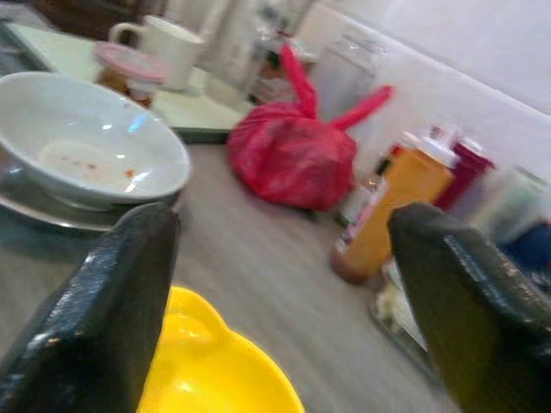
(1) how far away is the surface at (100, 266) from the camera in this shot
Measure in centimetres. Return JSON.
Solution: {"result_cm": 6.3}
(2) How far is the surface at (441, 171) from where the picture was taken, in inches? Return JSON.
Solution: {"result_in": 12.7}
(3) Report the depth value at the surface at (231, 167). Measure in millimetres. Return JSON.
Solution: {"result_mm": 447}
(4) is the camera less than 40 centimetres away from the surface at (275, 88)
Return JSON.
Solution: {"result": false}
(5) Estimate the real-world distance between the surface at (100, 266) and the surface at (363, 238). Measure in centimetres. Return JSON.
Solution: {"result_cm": 31.2}
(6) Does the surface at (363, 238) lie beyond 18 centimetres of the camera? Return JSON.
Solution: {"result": true}
